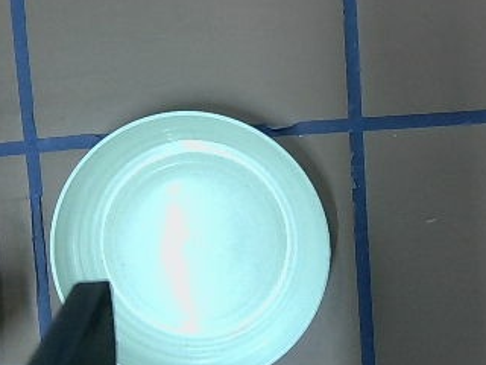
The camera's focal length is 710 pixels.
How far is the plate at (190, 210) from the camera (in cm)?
50.2
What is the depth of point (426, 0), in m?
0.505
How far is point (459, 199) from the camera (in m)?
0.513
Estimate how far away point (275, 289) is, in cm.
51.4
